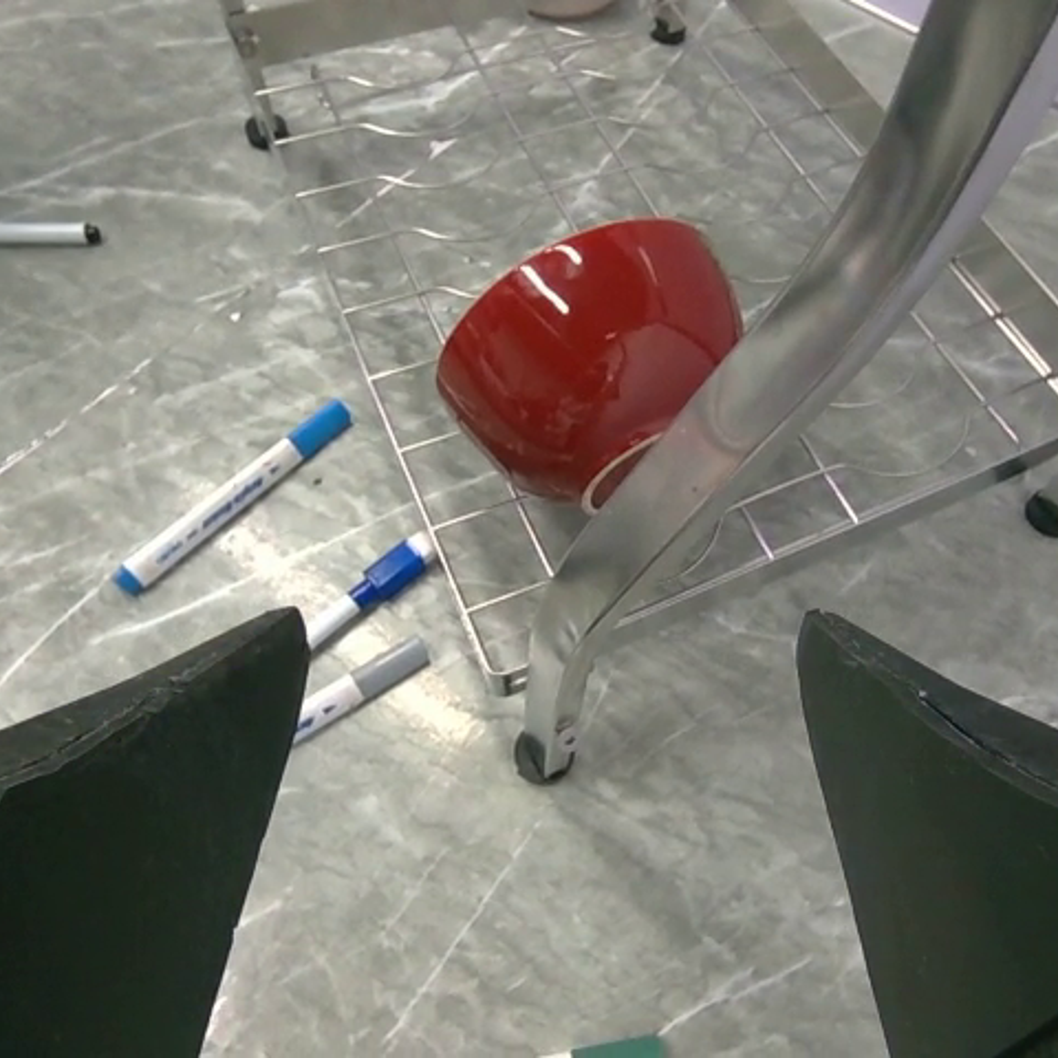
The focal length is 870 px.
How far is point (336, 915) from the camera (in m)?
0.308
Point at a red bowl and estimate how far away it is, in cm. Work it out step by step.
Pixel: (585, 351)
Edge pixels: (492, 457), (689, 225)
Span in the image = √((689 - 492)² + (457 - 225)²) = 304 px
Actual span ≈ 10.2 cm
Distance from the camera = focal length · actual span / span in the image = 870 · 10.2 / 304 = 29.2 cm
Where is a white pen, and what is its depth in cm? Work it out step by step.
Pixel: (329, 419)
Edge pixels: (122, 585), (344, 407)
Span in the image = √((344 - 122)² + (585 - 407)²) = 285 px
Actual span ≈ 12.1 cm
Distance from the camera = focal length · actual span / span in the image = 870 · 12.1 / 285 = 36.9 cm
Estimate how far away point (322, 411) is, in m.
0.398
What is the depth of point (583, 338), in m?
0.271
